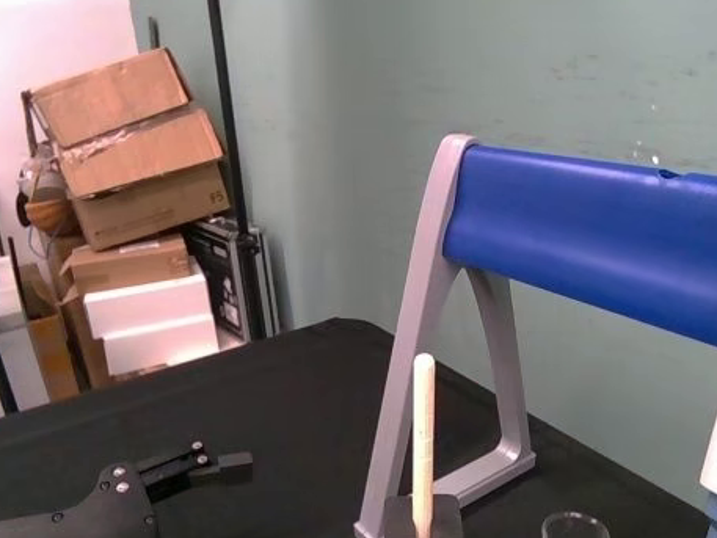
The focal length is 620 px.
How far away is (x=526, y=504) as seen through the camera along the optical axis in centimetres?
45.7

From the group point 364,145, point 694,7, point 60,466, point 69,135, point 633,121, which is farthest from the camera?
point 69,135

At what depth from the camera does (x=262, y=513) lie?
0.467 m

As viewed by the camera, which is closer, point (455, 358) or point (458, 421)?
point (458, 421)

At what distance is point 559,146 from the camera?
81.1cm

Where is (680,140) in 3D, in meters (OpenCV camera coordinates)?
(0.354, -0.142, 0.667)

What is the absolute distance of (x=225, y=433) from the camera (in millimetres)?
576

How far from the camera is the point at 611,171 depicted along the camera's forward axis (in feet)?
0.954

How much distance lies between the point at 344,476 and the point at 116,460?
0.206 meters

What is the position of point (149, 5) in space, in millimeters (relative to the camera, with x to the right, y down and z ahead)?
(-718, -909, 2184)

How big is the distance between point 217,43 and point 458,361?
685 mm

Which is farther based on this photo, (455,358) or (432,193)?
(455,358)

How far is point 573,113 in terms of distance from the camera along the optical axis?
0.780 meters

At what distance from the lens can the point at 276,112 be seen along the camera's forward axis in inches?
58.96

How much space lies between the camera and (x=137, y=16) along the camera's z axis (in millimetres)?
2342

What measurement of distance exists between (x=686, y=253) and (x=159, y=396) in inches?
21.36

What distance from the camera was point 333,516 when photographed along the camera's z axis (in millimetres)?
456

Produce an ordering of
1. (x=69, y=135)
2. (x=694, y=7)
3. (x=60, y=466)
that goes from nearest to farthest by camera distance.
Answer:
(x=60, y=466)
(x=694, y=7)
(x=69, y=135)

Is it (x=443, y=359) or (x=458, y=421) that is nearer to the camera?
(x=458, y=421)

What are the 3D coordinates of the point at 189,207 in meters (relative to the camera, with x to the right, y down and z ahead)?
(-0.473, -0.170, 1.759)

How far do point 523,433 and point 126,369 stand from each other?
54.66 inches

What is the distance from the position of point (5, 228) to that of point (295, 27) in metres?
1.604

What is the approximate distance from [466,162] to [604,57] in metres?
0.462
